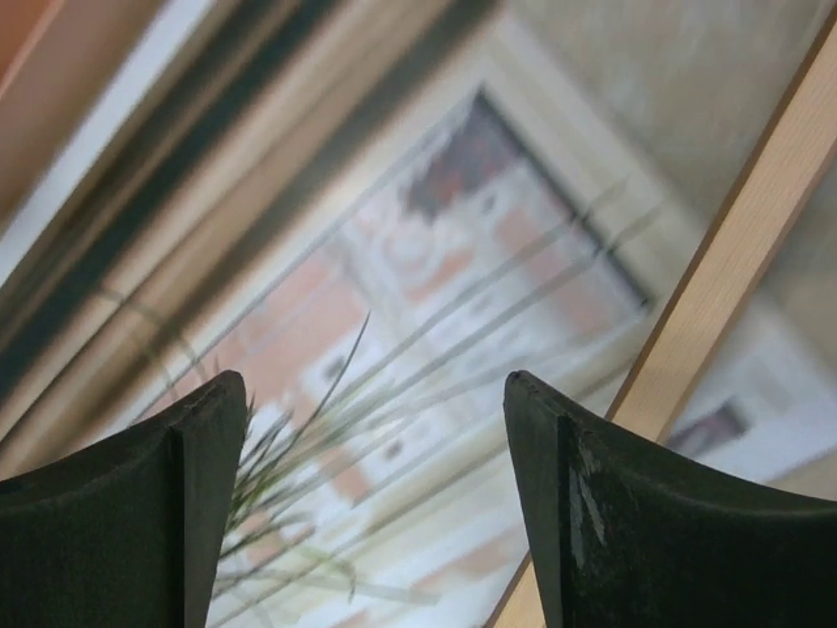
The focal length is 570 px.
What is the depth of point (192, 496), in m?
0.106
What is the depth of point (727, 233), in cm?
18.3
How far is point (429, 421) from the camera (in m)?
0.231
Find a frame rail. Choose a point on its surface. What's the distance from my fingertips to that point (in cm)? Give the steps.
Where the fingertips would meet: at (374, 381), depth ≈ 15.0 cm
Frame rail: at (757, 249), depth ≈ 18.0 cm
Forward = object depth − fingertip depth = 18.0 − 15.0 = 3.0 cm
Right of the fingertips ≈ 12.3 cm
Down from the fingertips ≈ -3.9 cm
Distance = √(forward² + right² + down²) = √(3.0² + 12.3² + (-3.9)²) = 13.2 cm
